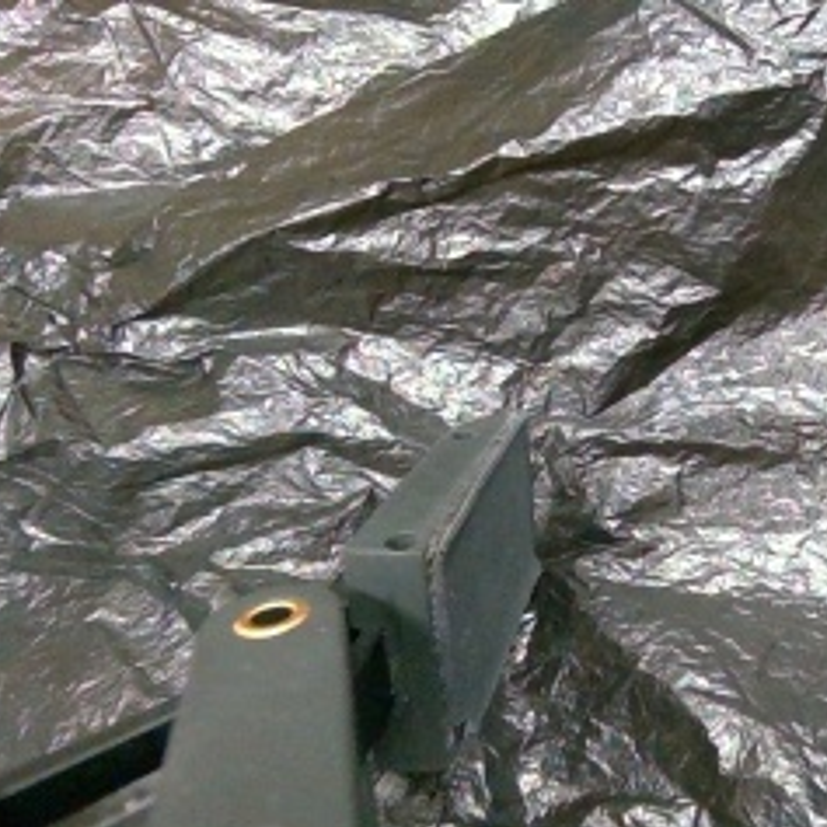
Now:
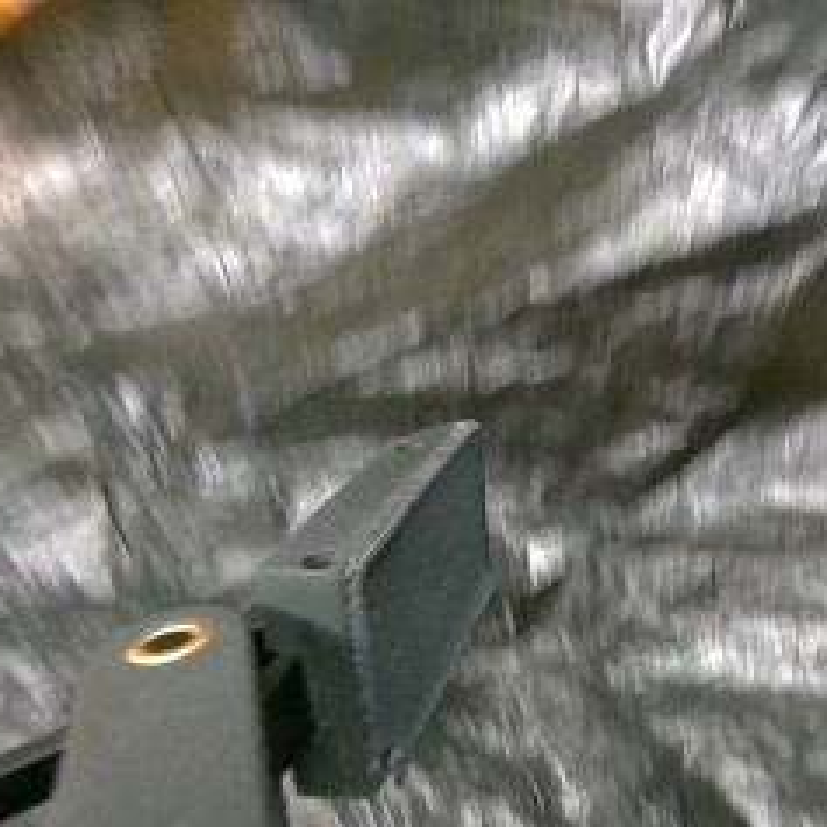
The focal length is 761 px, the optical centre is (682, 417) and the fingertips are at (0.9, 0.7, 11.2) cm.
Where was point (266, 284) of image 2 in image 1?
[211, 157]
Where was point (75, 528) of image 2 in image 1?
out of view
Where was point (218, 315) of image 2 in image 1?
[155, 185]
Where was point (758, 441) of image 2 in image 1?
[734, 337]
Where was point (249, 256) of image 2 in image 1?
[193, 125]
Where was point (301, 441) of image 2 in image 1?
[239, 307]
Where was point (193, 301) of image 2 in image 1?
[128, 168]
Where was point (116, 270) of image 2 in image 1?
[41, 128]
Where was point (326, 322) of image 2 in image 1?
[274, 184]
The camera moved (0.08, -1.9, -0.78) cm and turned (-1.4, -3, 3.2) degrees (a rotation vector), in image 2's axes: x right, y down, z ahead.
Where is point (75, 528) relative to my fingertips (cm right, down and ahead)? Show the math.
Match in image 1: out of view, so can't triangulate
Depth by eye ≈ 11.9 cm
Right of the camera = (x − centre x) × depth / focal length = (75 − 682) × 11.9 / 761 = -9.5 cm
Down from the camera = (y − centre y) × depth / focal length = (528 − 417) × 11.9 / 761 = 1.7 cm
From the fingertips = (right, down, depth) − fingertips = (-9.5, 1.7, 11.9) − (0.9, 0.7, 11.2) = (-10.4, 1.0, 0.7) cm
Would the fingertips close on that exact spot? no
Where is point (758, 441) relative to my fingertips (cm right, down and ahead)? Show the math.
Match in image 1: (734, 337)
Lens distortion: small
Corrected for the turn = (734, 337) rotated by (1.4, 3, -3.2) degrees = (769, 314)
Parallax in y = 314 − 441 = -127 px
Pixels from centre = 314 − 417 = -103 px
Depth = (focal length × move down − pixels from centre × move ahead) / parallax = (761 × (-1.9) − (-103) × (-0.78)) / (-127) = (-1445.9 − 80.34) / (-127) = -1526.24 / (-127) = 12.0 cm
Right of the camera = (x − centre x) × depth / focal length = (758 − 682) × 12.0 / 761 = 1.2 cm
Down from the camera = (y − centre y) × depth / focal length = (441 − 417) × 12.0 / 761 = 0.4 cm
From the fingertips = (right, down, depth) − fingertips = (1.2, 0.4, 12.0) − (0.9, 0.7, 11.2) = (0.3, -0.3, 0.8) cm
Would the fingertips close on that exact spot? maybe
